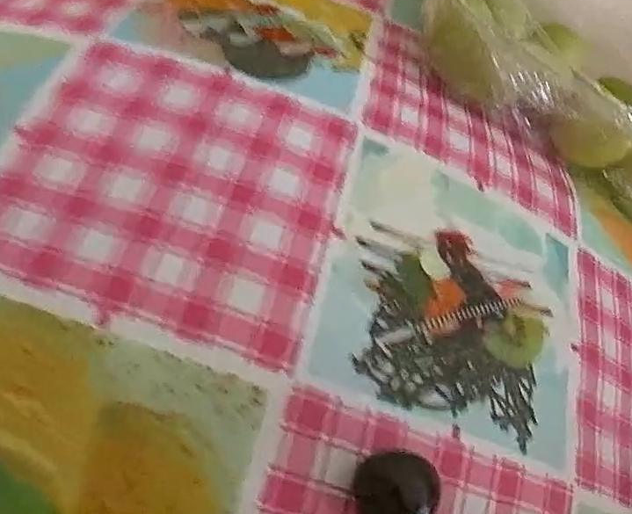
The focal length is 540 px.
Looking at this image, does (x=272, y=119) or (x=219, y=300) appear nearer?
(x=219, y=300)

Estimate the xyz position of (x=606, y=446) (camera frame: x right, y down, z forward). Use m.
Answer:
(0.130, 0.073, 0.201)

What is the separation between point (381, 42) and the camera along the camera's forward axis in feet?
0.96

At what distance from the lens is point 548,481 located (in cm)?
18.0

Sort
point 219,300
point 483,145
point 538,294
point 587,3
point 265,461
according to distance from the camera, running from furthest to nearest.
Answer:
point 587,3, point 483,145, point 538,294, point 219,300, point 265,461

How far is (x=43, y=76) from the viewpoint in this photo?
0.20 m

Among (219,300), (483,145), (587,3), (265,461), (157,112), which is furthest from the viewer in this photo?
(587,3)

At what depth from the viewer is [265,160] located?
0.21 m

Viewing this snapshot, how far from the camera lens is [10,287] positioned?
149 mm

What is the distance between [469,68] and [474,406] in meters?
0.17

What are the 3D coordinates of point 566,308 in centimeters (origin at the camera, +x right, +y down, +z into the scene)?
(11.5, 1.7, 23.0)

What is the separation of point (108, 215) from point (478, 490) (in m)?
0.16

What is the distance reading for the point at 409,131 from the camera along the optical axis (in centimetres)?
24.7

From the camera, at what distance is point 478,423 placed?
7.11 inches

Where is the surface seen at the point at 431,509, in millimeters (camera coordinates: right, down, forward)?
(35, 70, 140)

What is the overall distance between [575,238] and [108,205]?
0.22 meters

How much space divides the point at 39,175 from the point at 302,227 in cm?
9.7

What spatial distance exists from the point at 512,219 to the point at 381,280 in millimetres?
86

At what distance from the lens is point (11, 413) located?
130mm

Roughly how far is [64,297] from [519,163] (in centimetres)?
22.6

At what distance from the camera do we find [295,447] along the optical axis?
0.15 meters

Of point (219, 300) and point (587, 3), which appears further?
point (587, 3)

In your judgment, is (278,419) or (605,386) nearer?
(278,419)
